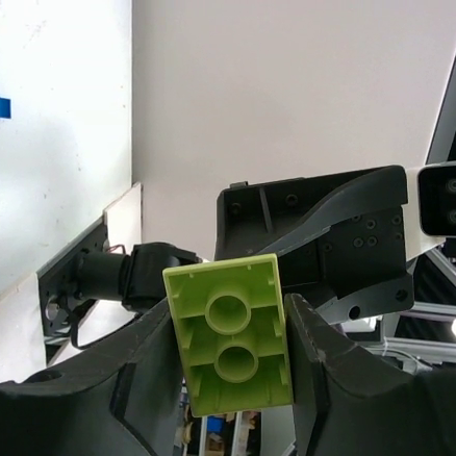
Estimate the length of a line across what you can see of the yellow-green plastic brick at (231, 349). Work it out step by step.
Physical span ~ 4.5 cm
Endpoints: (219, 262), (240, 410)
Span in pixels = sqrt((240 - 219)**2 + (410 - 262)**2) = 149 px
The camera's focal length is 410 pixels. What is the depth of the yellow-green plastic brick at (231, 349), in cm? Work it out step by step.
Depth = focal length * physical span / span in pixels = 410 * 4.5 / 149 = 12.4 cm
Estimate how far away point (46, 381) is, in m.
0.07
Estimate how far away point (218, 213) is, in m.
0.20
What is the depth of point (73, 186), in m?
0.49
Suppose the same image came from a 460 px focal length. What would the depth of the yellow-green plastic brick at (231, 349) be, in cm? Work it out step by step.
Depth = focal length * physical span / span in pixels = 460 * 4.5 / 149 = 13.9 cm
